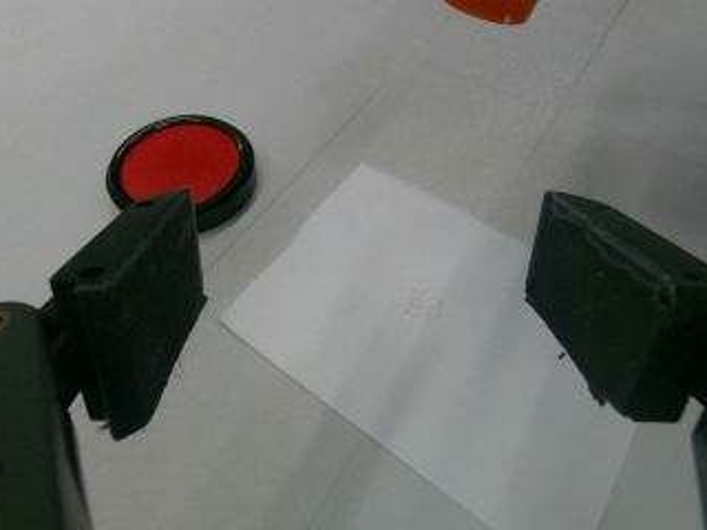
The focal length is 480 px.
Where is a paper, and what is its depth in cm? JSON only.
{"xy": [383, 312], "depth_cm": 19.4}
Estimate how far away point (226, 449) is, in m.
0.17
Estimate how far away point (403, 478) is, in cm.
15.9
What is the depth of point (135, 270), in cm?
8.0
